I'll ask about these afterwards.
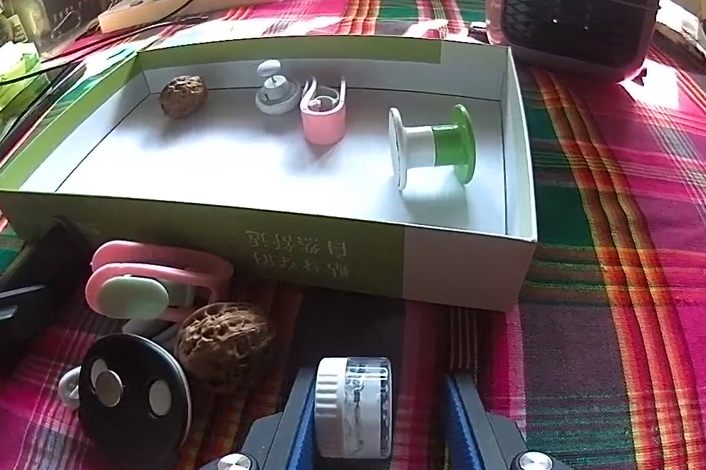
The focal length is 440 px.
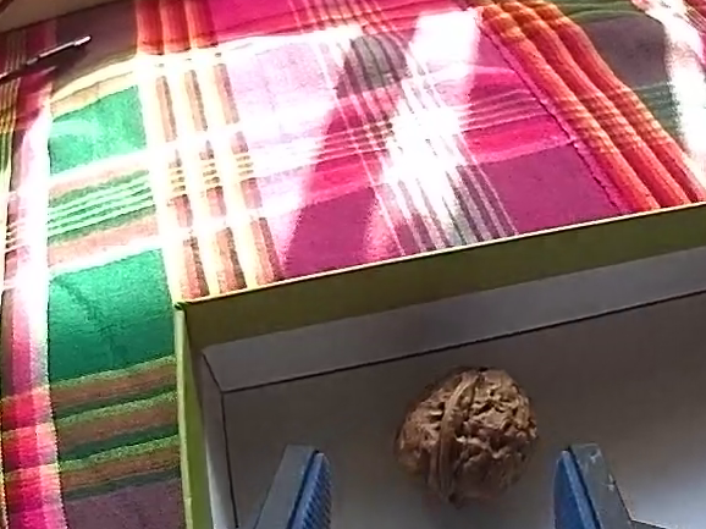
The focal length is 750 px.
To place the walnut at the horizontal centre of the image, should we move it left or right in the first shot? right
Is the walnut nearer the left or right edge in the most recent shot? right
